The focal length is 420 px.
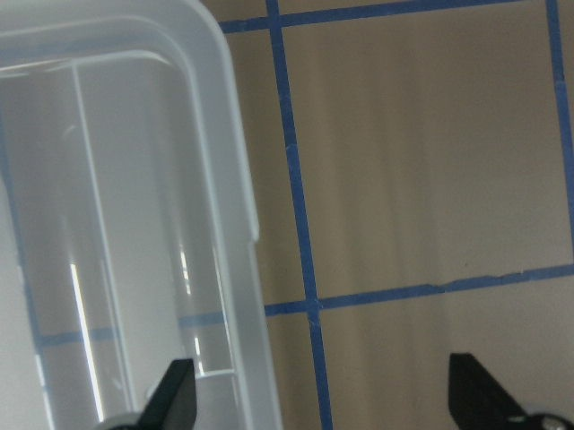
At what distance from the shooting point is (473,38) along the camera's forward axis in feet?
1.147

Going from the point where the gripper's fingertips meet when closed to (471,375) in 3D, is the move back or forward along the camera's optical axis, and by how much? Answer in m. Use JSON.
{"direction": "back", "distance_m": 0.033}

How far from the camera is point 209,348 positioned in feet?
1.178

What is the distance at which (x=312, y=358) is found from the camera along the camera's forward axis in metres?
0.363

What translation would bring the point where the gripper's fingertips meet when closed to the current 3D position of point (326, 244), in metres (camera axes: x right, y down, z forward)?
(0.020, -0.033, 0.197)

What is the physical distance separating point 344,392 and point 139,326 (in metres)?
0.187

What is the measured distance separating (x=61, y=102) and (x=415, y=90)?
0.962ft

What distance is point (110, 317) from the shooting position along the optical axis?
1.161 ft

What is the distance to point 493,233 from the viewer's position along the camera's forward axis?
361 mm

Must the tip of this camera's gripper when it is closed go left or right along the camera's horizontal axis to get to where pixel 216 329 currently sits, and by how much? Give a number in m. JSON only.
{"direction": "left", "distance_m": 0.074}

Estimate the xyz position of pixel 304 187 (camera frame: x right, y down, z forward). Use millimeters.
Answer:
(13, -23, 353)

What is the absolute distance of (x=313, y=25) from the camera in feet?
1.131

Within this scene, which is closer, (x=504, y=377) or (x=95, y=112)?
(x=95, y=112)

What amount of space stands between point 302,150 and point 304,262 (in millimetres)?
95

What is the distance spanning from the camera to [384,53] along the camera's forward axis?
0.348 m

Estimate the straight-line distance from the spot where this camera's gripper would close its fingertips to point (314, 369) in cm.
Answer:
21.8

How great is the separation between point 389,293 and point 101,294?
24.6cm

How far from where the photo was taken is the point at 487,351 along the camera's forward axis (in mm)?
368

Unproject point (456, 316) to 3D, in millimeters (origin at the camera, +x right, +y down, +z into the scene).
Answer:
(147, 89, 365)

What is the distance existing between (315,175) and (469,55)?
164 millimetres

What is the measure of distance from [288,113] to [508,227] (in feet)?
0.704

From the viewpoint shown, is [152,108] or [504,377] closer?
[152,108]

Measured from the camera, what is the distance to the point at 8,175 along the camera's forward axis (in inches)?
13.45

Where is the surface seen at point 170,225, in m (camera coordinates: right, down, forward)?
(-0.099, 0.009, 0.351)
